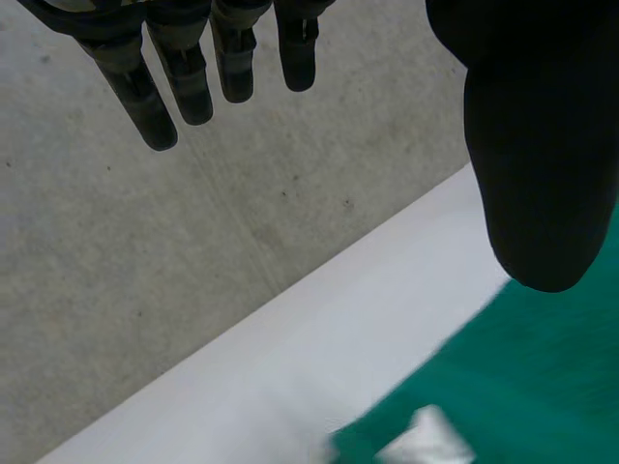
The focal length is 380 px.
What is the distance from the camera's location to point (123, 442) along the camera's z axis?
0.436 m

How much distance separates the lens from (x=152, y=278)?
593mm

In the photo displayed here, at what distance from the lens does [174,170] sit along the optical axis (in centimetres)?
61.4

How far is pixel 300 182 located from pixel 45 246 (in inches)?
16.34

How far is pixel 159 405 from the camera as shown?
1.590 feet

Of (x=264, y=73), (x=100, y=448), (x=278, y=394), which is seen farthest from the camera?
(x=264, y=73)

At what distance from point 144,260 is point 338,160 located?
1.307 feet

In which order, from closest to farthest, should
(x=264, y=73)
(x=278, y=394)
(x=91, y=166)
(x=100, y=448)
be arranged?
(x=278, y=394) < (x=100, y=448) < (x=91, y=166) < (x=264, y=73)

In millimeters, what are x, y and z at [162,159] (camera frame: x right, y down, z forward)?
(-236, -121, 607)

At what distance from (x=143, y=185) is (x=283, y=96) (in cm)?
30.0

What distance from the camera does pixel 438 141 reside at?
87.2 centimetres

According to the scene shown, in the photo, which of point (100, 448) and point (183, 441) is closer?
point (183, 441)

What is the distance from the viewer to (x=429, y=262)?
0.477 meters

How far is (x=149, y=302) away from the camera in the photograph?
59.0 centimetres

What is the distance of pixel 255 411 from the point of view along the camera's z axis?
357mm

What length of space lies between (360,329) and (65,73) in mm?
552

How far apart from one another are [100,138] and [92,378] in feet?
1.169

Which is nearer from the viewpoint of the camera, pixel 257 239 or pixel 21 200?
pixel 21 200

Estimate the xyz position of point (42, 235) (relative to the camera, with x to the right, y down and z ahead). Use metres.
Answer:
(-0.379, 0.000, 0.531)

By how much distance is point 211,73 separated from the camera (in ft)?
2.108

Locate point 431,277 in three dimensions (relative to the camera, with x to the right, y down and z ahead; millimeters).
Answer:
(139, 49, 433)

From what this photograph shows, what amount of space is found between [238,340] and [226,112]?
382mm
